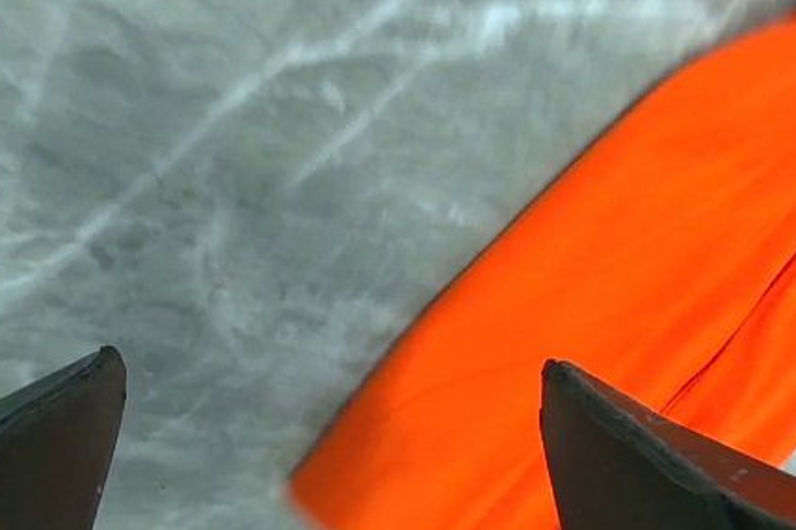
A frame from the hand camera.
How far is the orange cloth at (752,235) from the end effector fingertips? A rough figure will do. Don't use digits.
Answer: Twenty centimetres.
